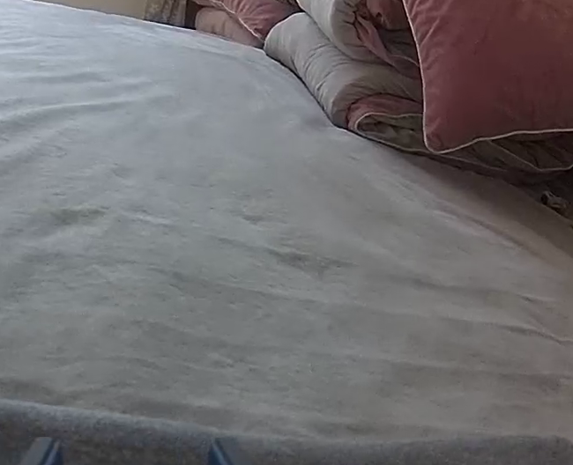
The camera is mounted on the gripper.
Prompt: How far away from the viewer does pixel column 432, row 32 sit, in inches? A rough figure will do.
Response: That's 32 in.

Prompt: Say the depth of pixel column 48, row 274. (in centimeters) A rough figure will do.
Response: Depth: 28 cm.

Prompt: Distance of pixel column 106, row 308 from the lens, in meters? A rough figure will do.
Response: Close to 0.27 m.

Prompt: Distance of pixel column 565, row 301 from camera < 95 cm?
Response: Yes

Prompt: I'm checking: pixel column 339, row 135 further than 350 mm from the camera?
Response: Yes

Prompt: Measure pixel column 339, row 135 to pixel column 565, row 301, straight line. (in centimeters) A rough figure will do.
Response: Around 37 cm.

